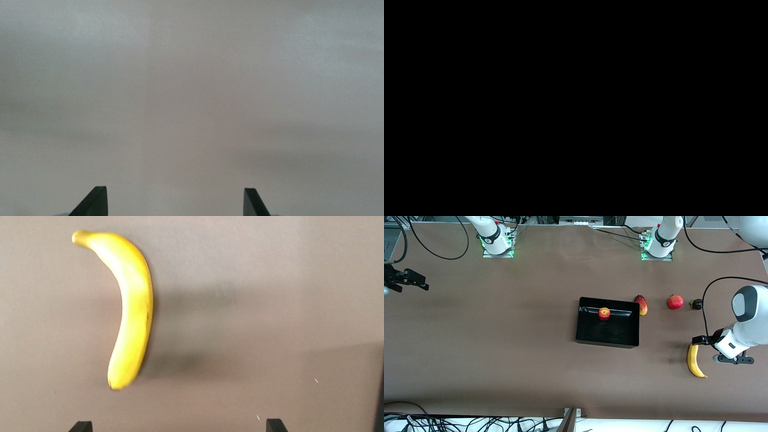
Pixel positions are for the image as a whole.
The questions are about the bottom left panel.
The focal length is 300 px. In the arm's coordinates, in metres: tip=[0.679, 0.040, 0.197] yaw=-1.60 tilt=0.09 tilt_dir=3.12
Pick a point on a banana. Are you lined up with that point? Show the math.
Banana: pixel (133, 308)
Spot straight below the gripper: (191, 336)
Error right in the image ≈ -0.062 m
Error up in the image ≈ 0.041 m
Image right, in the arm's axes = (cos(yaw), sin(yaw)) = (cos(-1.60), sin(-1.60)) = (-0.029, -1.000)
Image up, in the arm's axes = (-sin(yaw), cos(yaw)) = (1.000, -0.029)
Move = error right × image right + error up × image up = -0.062 × (-0.029, -1.000) + 0.041 × (1.000, -0.029) = (0.043, 0.061) m
Target = tip + move = (0.679, 0.040) + (0.043, 0.061) = (0.722, 0.101) m
Length of the move = √(0.043² + 0.061²) = 0.075 m
Lined up (within 0.02 m)? 0.075 ≥ 0.02, so no
